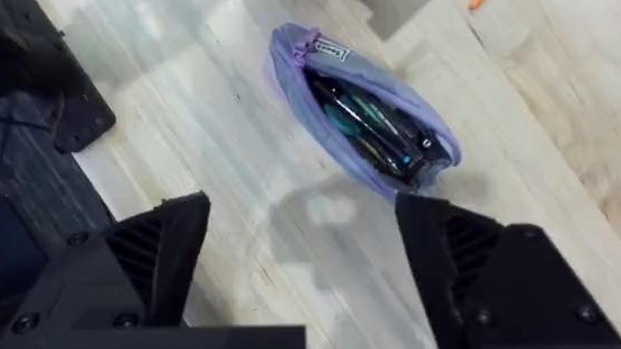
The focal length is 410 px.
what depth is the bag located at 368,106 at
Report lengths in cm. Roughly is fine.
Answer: It's about 42 centimetres away.
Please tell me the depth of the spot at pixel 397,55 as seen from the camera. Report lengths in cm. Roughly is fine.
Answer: Approximately 44 centimetres.
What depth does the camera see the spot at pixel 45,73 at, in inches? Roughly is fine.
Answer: Roughly 17 inches from the viewpoint.
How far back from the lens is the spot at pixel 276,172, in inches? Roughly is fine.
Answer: Looks like 18 inches.
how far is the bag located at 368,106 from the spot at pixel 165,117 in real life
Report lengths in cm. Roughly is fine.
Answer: 23 centimetres or so.
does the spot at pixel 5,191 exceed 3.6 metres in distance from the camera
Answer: no
